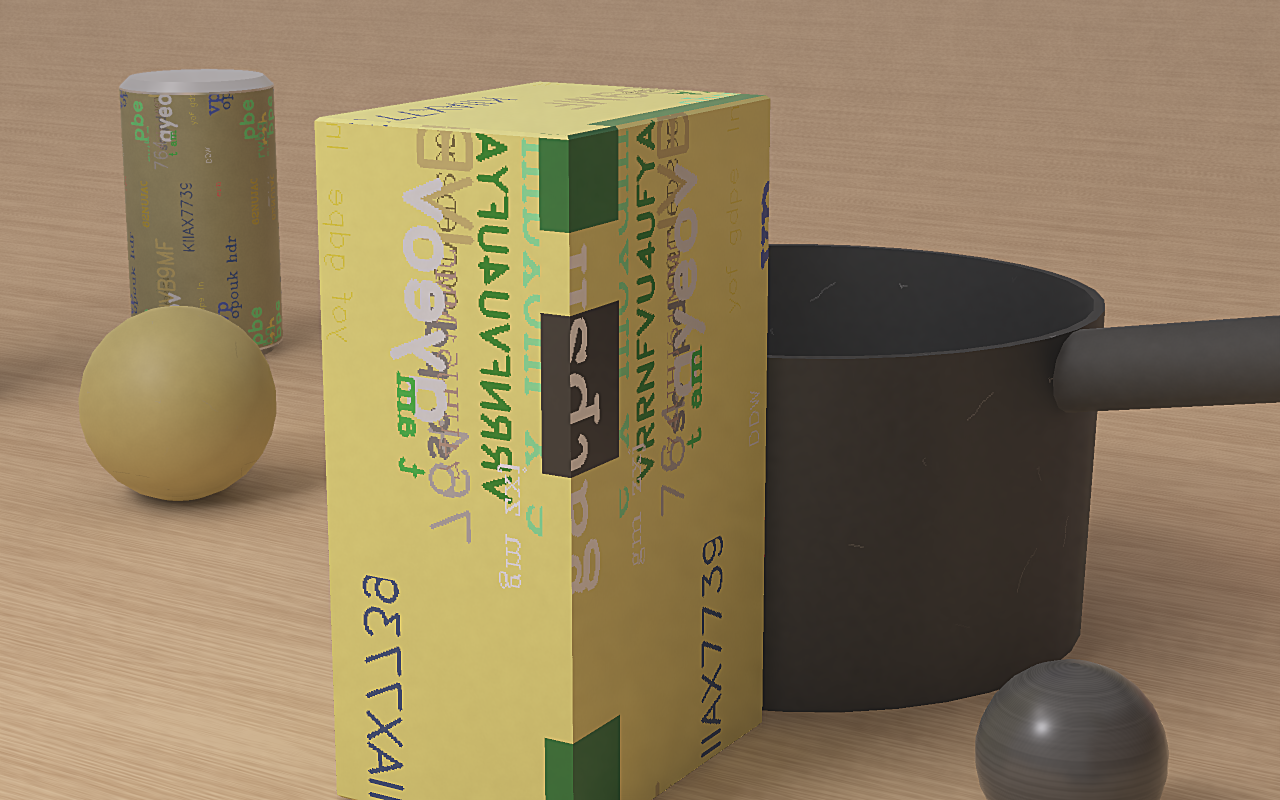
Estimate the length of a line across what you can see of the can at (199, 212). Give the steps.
Physical size ≈ 6.5 cm
Edges: (126, 215), (277, 210)
Size in the image = √((277 - 126)² + (215 - 210)²) = 151 px
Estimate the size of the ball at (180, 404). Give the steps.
Physical size ≈ 6.5 cm
Edges: (89, 359), (265, 447)
Size in the image = √((265 - 89)² + (447 - 359)²) = 197 px
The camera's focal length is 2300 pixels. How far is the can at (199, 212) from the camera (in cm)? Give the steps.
Distance from the camera = focal length · physical size / size in the image = 2300 · 6.5 / 151 = 99.0 cm
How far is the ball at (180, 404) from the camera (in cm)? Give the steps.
Distance from the camera = focal length · physical size / size in the image = 2300 · 6.5 / 197 = 75.9 cm
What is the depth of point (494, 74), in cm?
225.3
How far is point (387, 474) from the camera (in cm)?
51.7
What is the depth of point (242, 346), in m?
0.78
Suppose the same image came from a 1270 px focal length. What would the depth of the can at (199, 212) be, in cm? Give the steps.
Distance from the camera = focal length · physical size / size in the image = 1270 · 6.5 / 151 = 54.7 cm
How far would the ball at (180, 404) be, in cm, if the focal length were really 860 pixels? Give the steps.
Distance from the camera = focal length · physical size / size in the image = 860 · 6.5 / 197 = 28.4 cm
